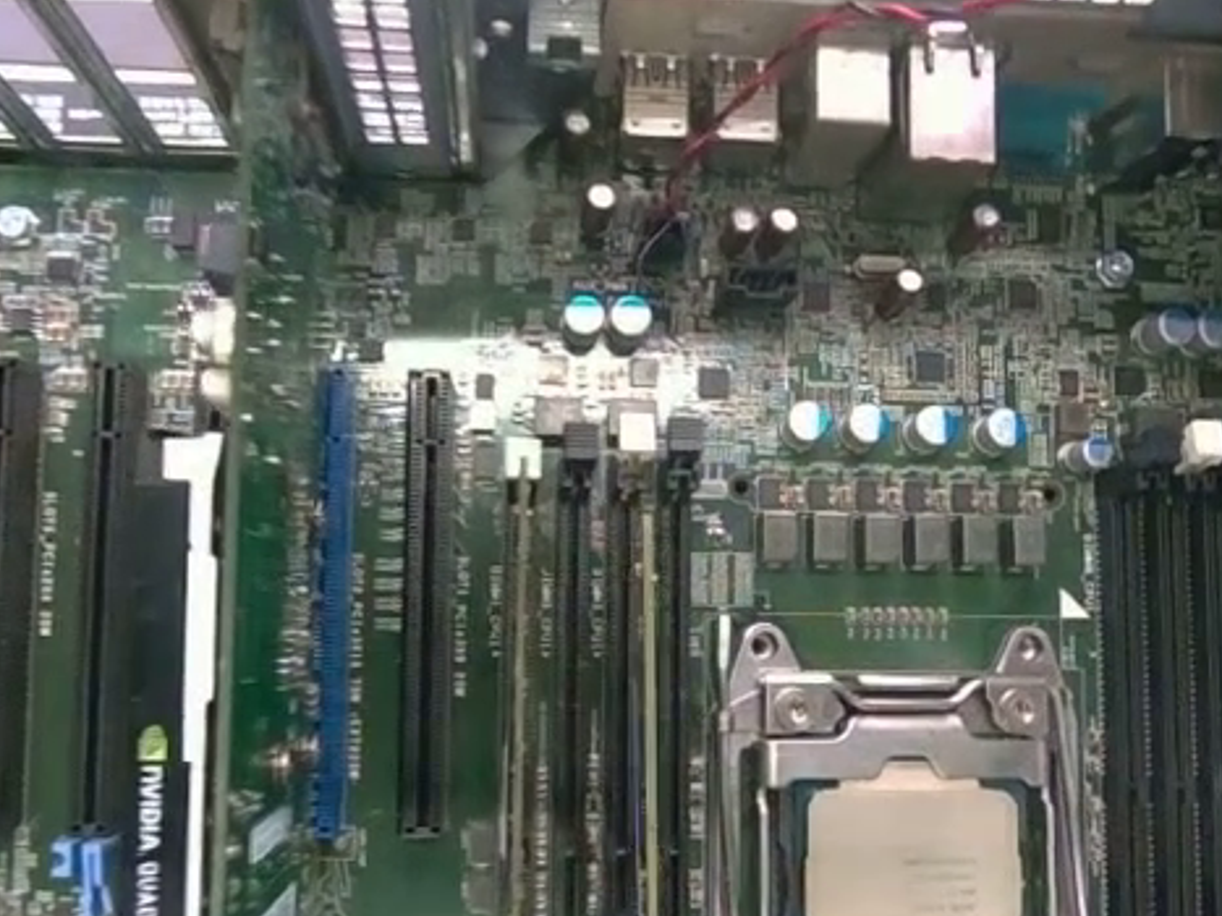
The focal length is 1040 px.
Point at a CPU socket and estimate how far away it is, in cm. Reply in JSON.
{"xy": [909, 841], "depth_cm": 20.3}
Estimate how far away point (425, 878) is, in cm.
20.3
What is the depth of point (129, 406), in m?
0.200
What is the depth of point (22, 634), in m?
0.198
